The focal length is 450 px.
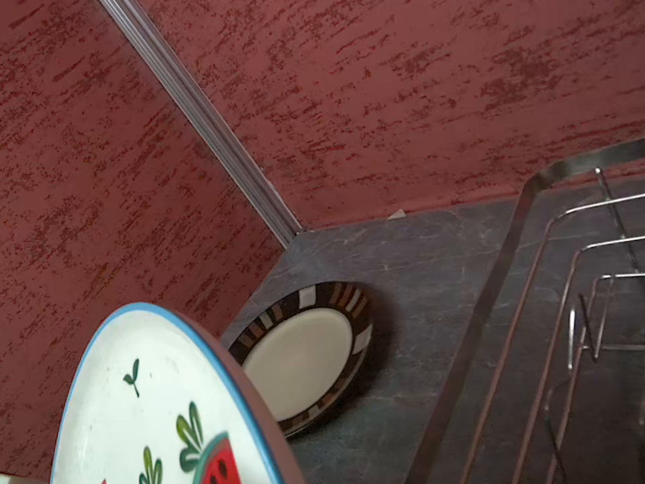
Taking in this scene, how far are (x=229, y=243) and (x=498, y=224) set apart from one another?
0.421 meters

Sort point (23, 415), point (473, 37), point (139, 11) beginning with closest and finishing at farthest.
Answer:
1. point (473, 37)
2. point (23, 415)
3. point (139, 11)

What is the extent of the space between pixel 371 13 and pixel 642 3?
0.706 ft

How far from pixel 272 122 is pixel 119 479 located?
60.8 cm

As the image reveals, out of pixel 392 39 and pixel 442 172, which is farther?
pixel 442 172

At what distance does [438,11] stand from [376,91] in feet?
0.369

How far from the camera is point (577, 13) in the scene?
0.454 m

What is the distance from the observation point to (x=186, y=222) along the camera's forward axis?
74.0 centimetres

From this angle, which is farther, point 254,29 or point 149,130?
point 149,130

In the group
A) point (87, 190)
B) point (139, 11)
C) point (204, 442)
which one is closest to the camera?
point (204, 442)

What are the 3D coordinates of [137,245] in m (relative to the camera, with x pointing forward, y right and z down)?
(0.675, -0.296, 0.003)

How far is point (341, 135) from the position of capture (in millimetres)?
669

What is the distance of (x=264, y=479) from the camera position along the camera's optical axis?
3.92 inches

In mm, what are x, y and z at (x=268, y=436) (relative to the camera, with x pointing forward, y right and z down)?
(101, -13, 41)

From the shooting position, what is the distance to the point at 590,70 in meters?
0.482

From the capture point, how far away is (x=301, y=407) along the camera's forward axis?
467 mm

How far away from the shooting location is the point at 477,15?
485mm

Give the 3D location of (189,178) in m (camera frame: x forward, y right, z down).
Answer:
(0.750, -0.230, -0.102)

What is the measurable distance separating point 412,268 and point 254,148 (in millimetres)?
348

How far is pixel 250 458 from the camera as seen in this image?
10.6 cm

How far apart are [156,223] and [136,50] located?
0.268m

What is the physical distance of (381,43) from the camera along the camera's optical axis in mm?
545

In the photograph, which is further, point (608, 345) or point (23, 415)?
point (23, 415)
